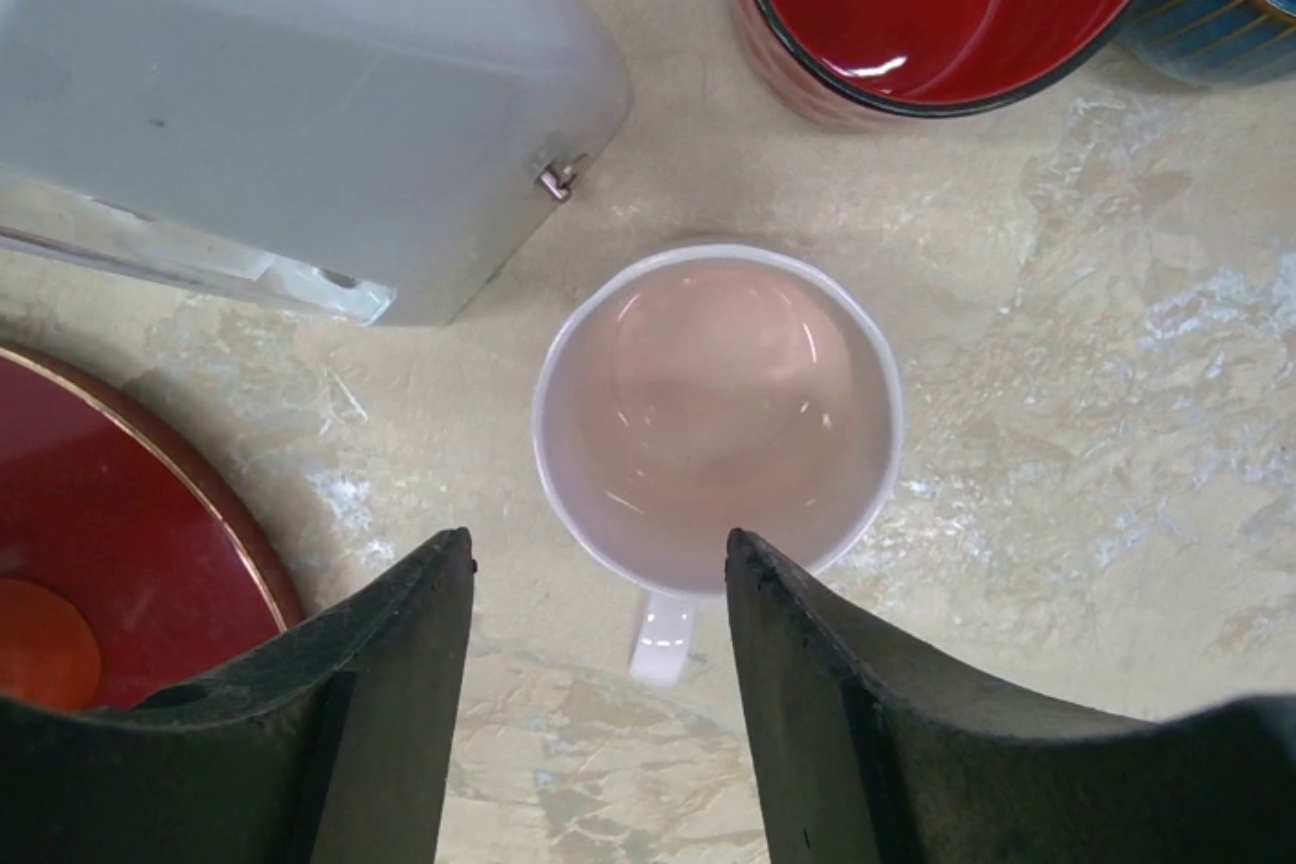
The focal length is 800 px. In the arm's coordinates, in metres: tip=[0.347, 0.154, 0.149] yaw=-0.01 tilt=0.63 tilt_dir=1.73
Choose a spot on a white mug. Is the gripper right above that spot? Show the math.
White mug: pixel (722, 334)
Spot straight below the gripper: (626, 502)
Gap right in the picture ≈ 0.027 m
Gap up in the picture ≈ 0.041 m
Picture right, in the arm's axes = (cos(yaw), sin(yaw)) = (cos(-0.01), sin(-0.01)) = (1.000, -0.010)
Picture up, in the arm's axes = (-sin(yaw), cos(yaw)) = (0.010, 1.000)
Move = gap right * picture right + gap up * picture up = 0.027 * (1.000, -0.010) + 0.041 * (0.010, 1.000) = (0.027, 0.041) m
Target = tip + move = (0.347, 0.154) + (0.027, 0.041) = (0.374, 0.195) m
Length of the move = sqrt(0.027^2 + 0.041^2) = 0.049 m
Lined up (within 0.02 m)? 0.049 >= 0.02, so no
